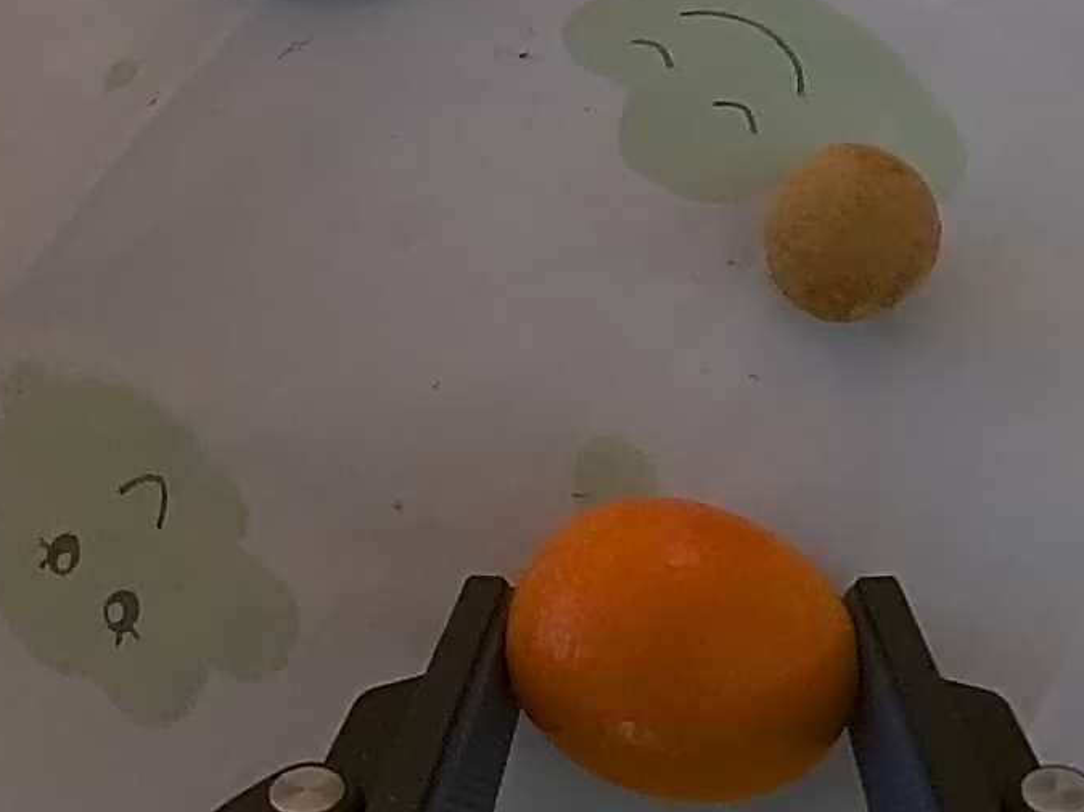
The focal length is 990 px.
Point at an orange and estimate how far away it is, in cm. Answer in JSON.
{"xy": [677, 642], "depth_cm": 9.9}
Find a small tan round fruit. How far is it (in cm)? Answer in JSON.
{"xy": [856, 222], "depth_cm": 12.3}
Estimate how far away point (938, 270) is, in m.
0.140
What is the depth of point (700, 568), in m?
0.103
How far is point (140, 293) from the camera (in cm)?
14.3
